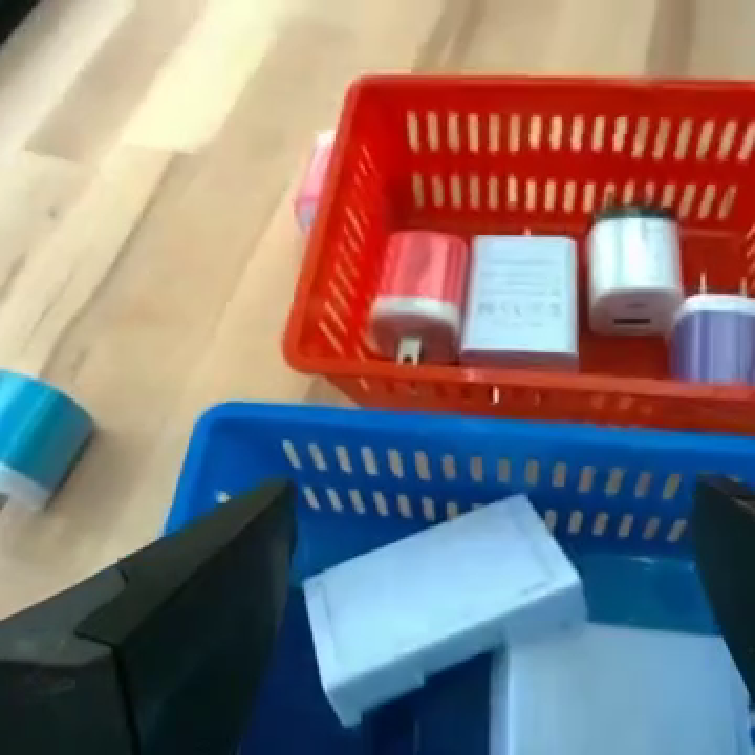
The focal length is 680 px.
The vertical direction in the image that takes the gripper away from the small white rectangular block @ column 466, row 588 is up.
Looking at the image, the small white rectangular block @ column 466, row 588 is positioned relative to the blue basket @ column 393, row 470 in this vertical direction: down.
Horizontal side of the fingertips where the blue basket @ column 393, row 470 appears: left
